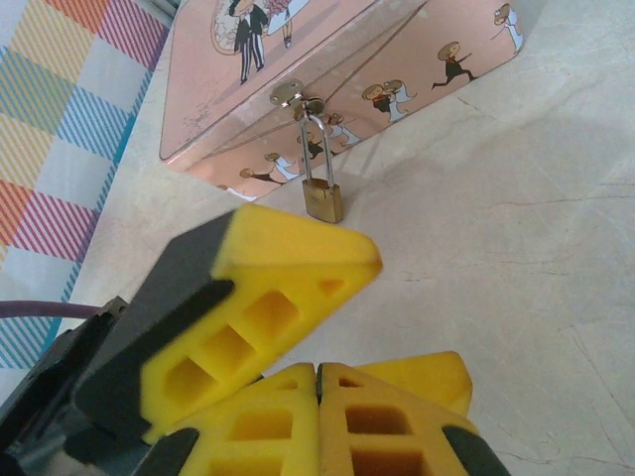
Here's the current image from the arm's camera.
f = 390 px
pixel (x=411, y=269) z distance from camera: 23 centimetres.
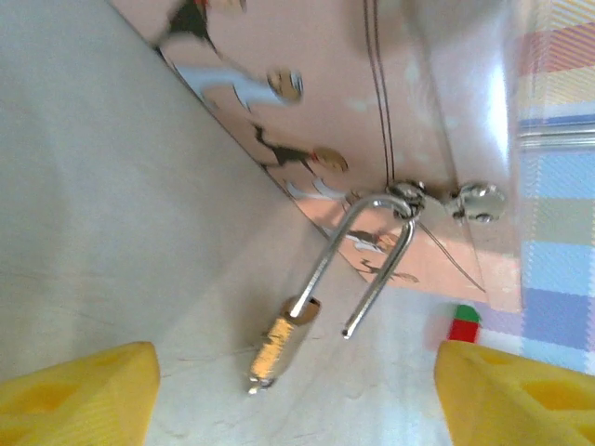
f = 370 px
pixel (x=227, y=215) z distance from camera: 13 centimetres.
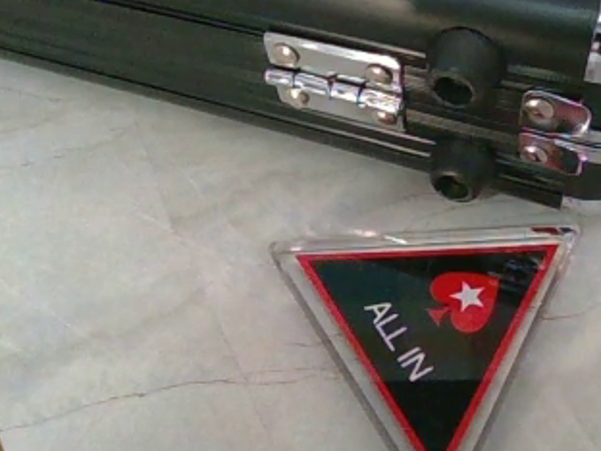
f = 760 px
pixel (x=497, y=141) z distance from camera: 16 centimetres.
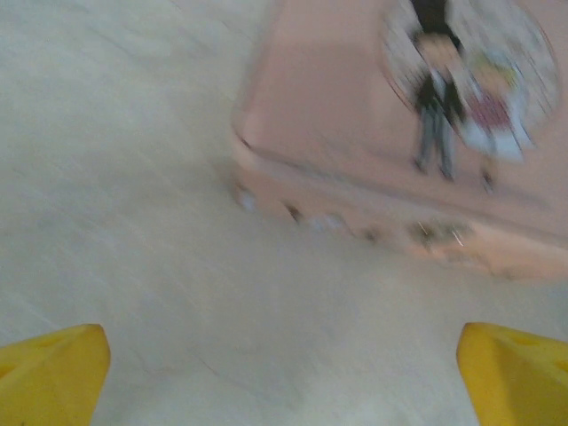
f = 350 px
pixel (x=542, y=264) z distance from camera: 20 centimetres.
